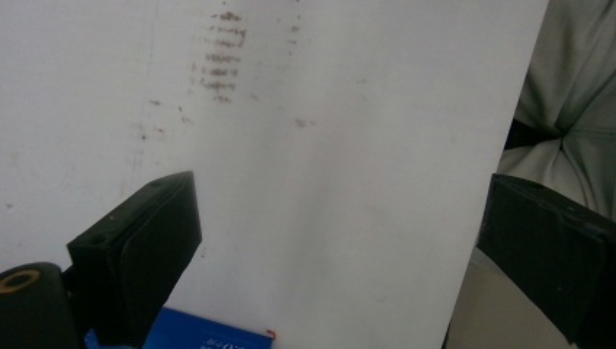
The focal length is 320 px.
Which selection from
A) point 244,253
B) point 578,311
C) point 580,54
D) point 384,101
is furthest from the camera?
point 580,54

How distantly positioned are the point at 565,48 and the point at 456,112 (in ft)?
0.699

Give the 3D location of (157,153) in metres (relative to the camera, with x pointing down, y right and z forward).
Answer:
(-0.018, -0.130, 0.271)

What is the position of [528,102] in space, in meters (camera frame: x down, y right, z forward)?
(-0.093, 0.284, 0.404)

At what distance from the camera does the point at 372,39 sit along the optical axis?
9.76 inches

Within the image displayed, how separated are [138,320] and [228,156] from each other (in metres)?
0.206

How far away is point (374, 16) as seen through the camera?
0.246 metres

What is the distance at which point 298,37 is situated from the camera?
0.826ft

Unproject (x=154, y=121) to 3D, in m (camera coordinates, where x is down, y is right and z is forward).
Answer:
(-0.046, -0.131, 0.268)

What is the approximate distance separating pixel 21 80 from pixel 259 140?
21.8 cm

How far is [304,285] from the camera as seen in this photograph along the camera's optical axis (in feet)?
0.893

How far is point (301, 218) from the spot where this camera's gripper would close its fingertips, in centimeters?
15.7

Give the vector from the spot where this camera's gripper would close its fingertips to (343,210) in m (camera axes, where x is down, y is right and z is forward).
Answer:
(0.022, 0.020, 0.150)

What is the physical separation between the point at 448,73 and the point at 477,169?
0.261 ft

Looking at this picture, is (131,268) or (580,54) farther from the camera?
(580,54)

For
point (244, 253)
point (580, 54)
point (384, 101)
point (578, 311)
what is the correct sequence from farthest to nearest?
point (580, 54), point (244, 253), point (384, 101), point (578, 311)

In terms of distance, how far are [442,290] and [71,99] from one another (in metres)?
0.358

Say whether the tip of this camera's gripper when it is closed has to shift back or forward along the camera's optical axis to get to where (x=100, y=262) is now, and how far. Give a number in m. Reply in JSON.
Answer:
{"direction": "back", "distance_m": 0.054}

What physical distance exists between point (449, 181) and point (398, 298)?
0.108 metres

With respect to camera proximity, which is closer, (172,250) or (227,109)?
(172,250)

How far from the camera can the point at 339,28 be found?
0.249 m

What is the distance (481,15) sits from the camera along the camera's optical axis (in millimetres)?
240

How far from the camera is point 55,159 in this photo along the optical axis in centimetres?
27.9

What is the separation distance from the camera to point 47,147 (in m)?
0.279

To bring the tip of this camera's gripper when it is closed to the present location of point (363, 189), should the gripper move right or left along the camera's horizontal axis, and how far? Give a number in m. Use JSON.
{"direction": "right", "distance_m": 0.036}

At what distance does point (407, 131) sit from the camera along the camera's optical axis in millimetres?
253
